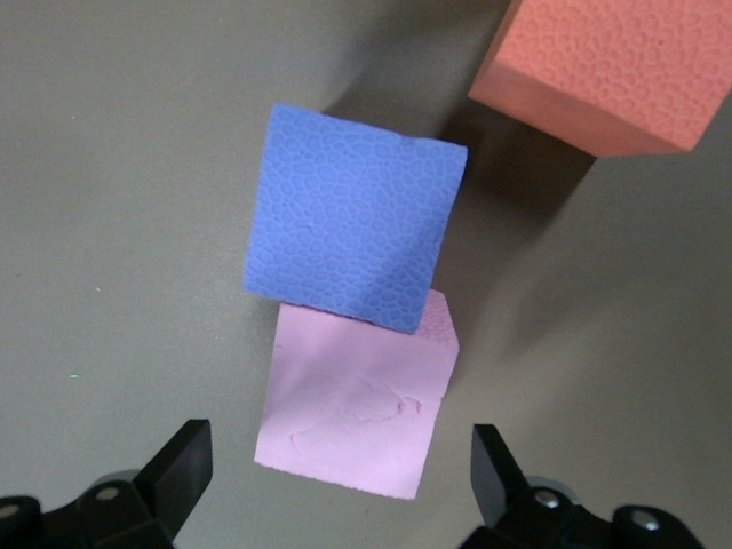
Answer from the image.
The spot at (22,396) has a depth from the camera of 231 mm.
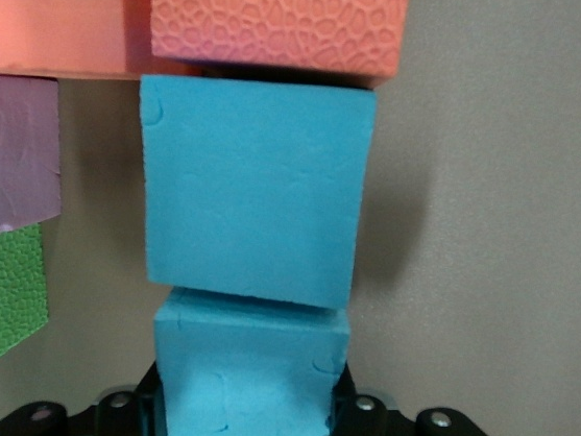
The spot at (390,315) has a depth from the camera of 175 mm.
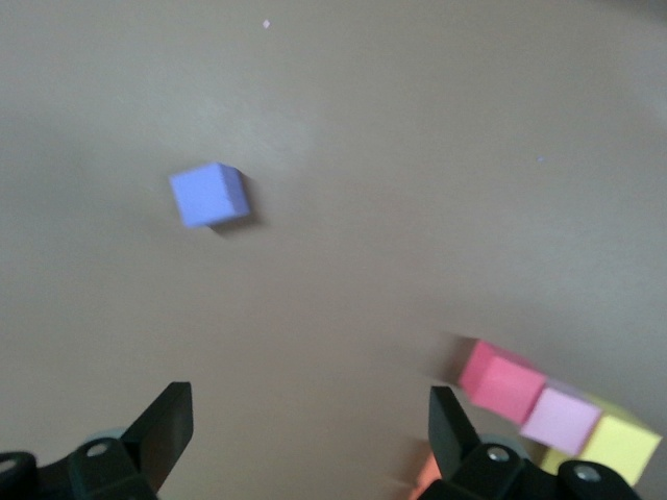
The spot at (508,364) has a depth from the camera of 434 mm.
